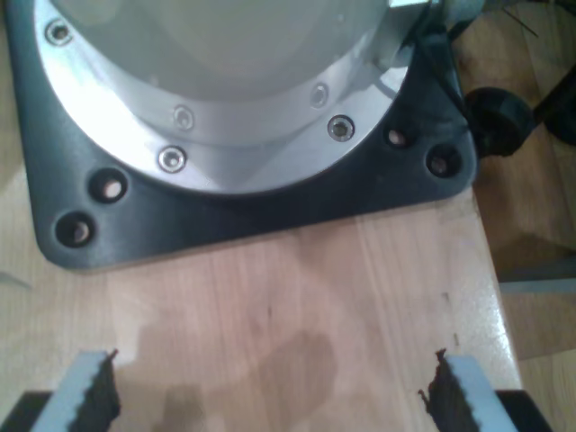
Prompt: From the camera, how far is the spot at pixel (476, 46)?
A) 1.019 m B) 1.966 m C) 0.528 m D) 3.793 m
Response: A

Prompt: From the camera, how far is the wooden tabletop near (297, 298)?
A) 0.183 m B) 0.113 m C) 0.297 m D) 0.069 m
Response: A

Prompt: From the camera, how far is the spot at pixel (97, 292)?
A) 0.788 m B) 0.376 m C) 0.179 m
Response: C

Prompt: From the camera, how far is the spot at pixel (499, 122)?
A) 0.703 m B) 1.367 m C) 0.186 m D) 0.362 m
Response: C

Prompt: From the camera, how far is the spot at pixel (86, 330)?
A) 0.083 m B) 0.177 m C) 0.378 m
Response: B

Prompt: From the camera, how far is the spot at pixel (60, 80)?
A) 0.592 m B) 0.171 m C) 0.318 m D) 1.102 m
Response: B

